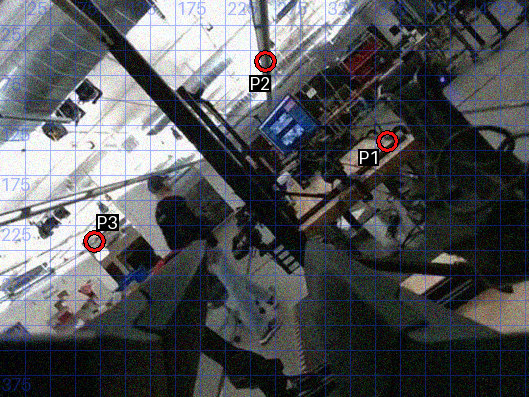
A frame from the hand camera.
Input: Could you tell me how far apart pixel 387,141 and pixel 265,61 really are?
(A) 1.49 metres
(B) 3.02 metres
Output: (B)
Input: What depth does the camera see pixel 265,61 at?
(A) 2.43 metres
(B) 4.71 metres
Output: (B)
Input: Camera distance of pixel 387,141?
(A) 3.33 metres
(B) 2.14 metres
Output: (B)
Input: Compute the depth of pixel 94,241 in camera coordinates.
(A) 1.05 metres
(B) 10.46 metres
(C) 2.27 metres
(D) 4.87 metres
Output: (D)
